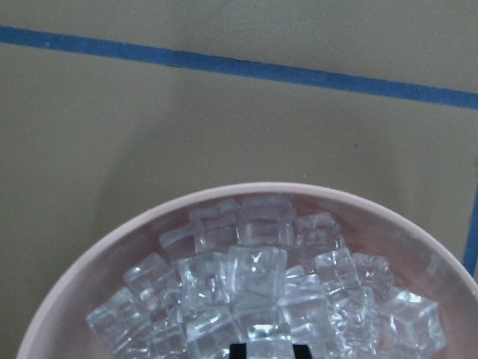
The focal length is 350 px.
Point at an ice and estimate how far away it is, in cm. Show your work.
Position in the image: (256, 269)
Endpoints: (227, 270), (285, 272)
Span in pixels = √((285 − 227)² + (272 − 270)²) = 58 px
True span ≈ 2.8 cm
Distance = focal length × true span / span in pixels = 350 × 2.8 / 58 = 16.9 cm
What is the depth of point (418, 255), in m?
0.143
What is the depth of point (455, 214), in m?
0.230
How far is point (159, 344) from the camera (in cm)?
18.2
